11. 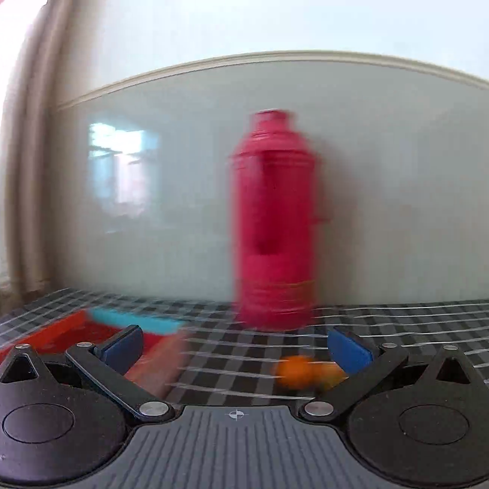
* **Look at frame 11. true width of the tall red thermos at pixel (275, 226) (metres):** 0.138
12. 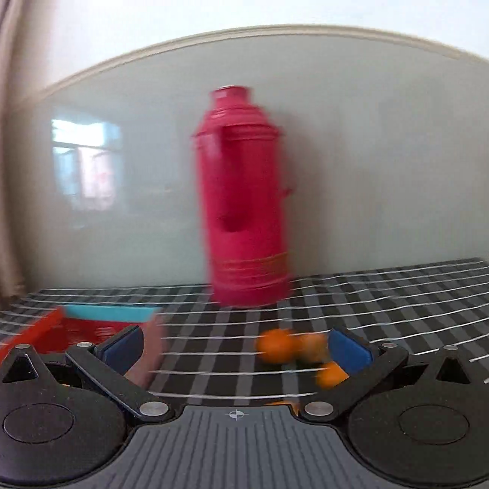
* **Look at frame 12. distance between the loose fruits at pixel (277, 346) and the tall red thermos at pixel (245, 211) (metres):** 0.205
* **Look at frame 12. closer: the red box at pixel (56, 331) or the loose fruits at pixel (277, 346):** loose fruits
